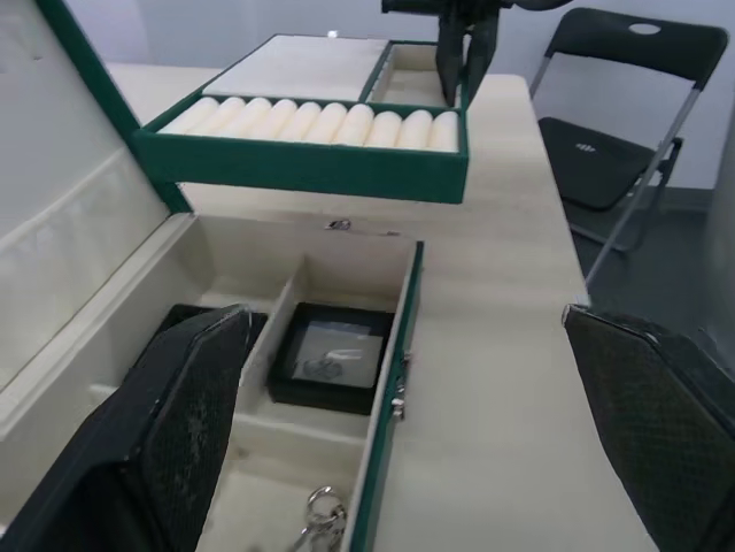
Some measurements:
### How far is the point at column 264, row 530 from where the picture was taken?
8.5in.

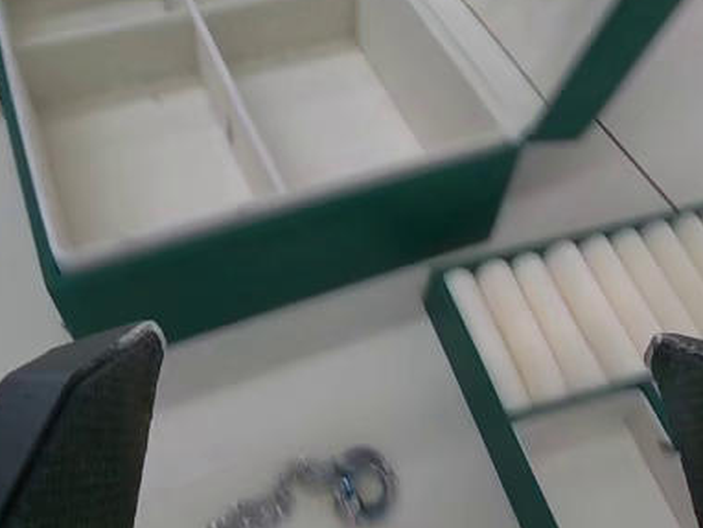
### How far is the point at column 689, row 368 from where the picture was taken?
3.6in.

